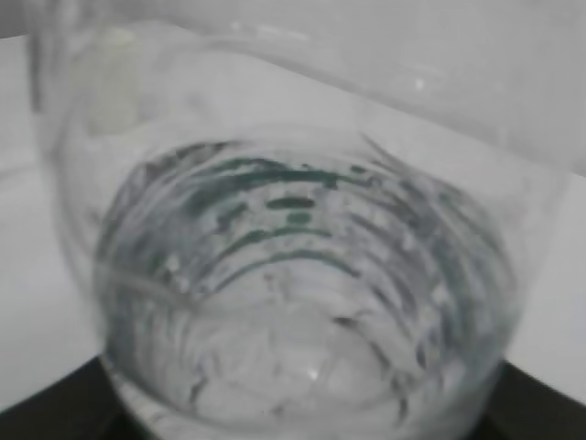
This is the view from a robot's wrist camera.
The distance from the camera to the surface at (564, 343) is 25.6 cm.
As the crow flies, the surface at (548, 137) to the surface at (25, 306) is 47.0 cm.
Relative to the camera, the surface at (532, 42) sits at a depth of 42.3 cm.
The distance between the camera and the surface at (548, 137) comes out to 45.3 cm.
